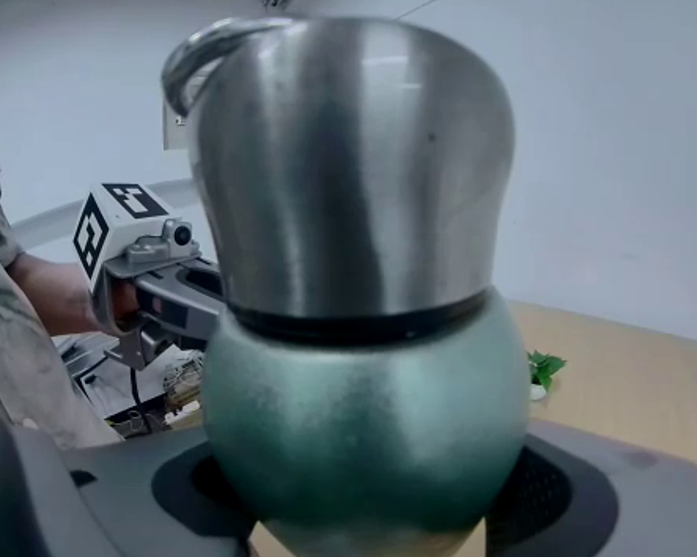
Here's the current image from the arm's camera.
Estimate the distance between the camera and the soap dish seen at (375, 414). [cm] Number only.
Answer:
Not in the image.
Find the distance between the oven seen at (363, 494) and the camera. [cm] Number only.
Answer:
Oven not found.
